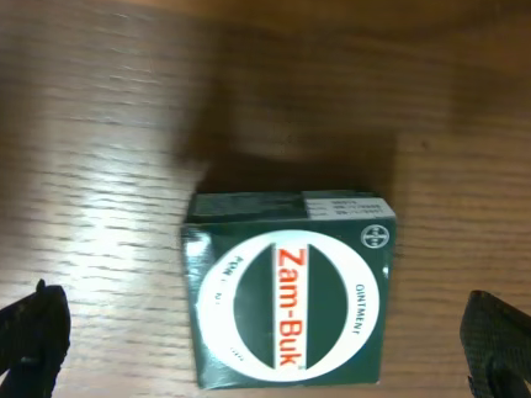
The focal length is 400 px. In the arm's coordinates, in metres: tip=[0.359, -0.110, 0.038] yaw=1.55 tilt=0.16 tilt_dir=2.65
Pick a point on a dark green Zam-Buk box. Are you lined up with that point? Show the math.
Dark green Zam-Buk box: at (287, 250)
Going straight down, the gripper lands at: (257, 268)
Error right in the picture ≈ 0.009 m
Error up in the picture ≈ 0.005 m
Picture right, in the arm's axes = (cos(yaw), sin(yaw)) = (cos(1.55), sin(1.55)) = (0.021, 1.000)
Picture up, in the arm's axes = (-sin(yaw), cos(yaw)) = (-1.000, 0.021)
Move = error right · picture right + error up · picture up = 0.009 · (0.021, 1.000) + 0.005 · (-1.000, 0.021) = (-0.005, 0.009) m
New position = tip + move = (0.359, -0.110) + (-0.005, 0.009) = (0.354, -0.101) m
Distance to move = √((-0.005)² + 0.009²) = 0.010 m
Lined up (within 0.02 m)? 0.010 < 0.02, so yes
